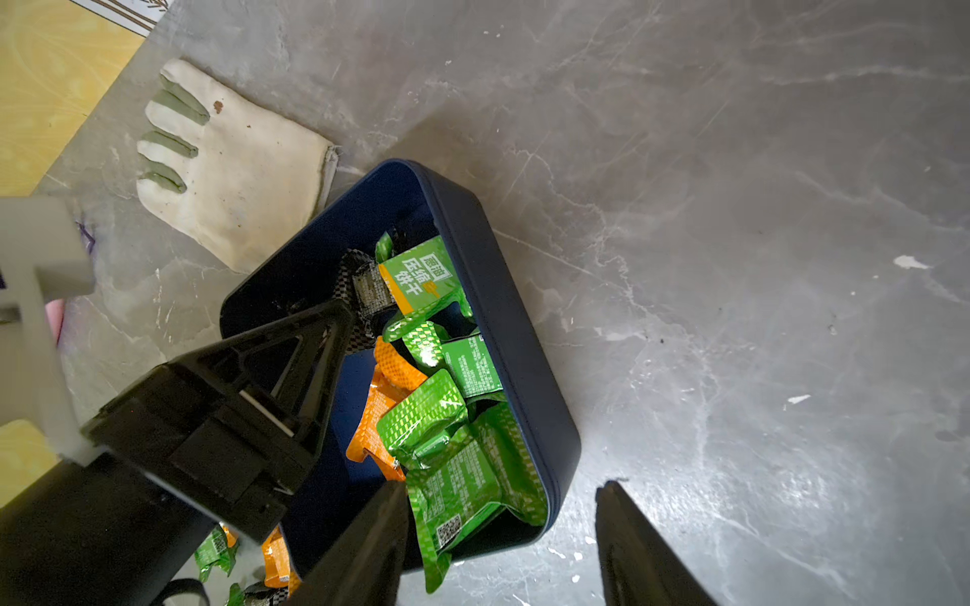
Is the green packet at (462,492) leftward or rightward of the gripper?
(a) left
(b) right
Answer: a
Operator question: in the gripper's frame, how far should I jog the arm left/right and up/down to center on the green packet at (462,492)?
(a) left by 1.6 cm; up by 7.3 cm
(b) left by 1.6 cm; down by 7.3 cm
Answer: b
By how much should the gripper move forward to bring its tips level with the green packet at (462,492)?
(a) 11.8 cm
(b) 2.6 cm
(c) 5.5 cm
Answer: c
